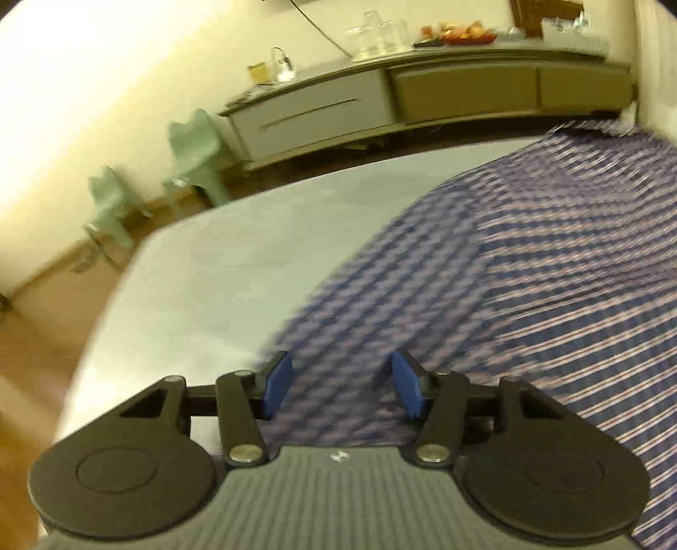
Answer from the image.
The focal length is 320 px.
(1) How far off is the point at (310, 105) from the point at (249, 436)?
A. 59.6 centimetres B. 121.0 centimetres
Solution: B
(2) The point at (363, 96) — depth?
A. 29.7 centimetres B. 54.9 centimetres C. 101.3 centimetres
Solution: C
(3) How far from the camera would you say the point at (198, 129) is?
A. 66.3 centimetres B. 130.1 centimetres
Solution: B
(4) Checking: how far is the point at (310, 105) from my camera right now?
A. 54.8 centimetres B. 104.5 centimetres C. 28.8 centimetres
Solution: B
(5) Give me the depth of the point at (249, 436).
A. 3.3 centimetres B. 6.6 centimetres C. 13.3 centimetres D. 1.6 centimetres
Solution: B
